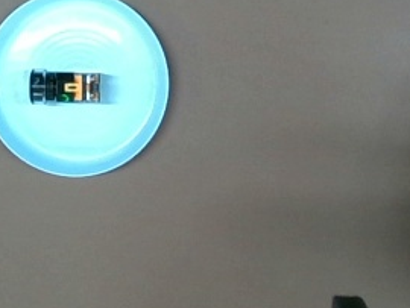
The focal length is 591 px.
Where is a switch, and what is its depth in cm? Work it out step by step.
Position in the image: (69, 87)
Edges: (29, 87), (100, 87)
Apparent size = 100 - 29 = 71 px
Real size ~ 7.0 cm
Distance from the camera = focal length * real size / apparent size = 591 * 7.0 / 71 = 58.3 cm
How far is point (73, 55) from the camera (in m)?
0.591
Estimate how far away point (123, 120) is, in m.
0.596
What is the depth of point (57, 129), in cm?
59.7
